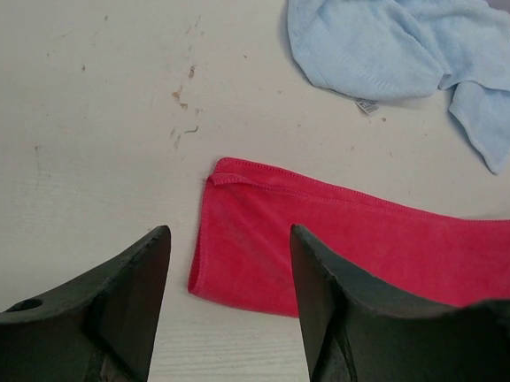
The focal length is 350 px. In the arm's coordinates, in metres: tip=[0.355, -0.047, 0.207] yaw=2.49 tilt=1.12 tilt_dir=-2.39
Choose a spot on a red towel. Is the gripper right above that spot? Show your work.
Red towel: at (455, 262)
Spot straight below the gripper: (174, 246)
Error right in the picture ≈ 0.357 m
Error up in the picture ≈ -0.018 m
Picture right, in the arm's axes = (cos(yaw), sin(yaw)) = (cos(2.49), sin(2.49)) = (-0.795, 0.606)
Picture up, in the arm's axes = (-sin(yaw), cos(yaw)) = (-0.606, -0.795)
Move = error right × picture right + error up × picture up = 0.357 × (-0.795, 0.606) + (-0.018) × (-0.606, -0.795) = (-0.273, 0.231) m
New position = tip + move = (0.355, -0.047) + (-0.273, 0.231) = (0.082, 0.184) m
Length of the move = √((-0.273)² + 0.231²) = 0.358 m
Lined up (within 0.02 m)? 0.358 ≥ 0.02, so no
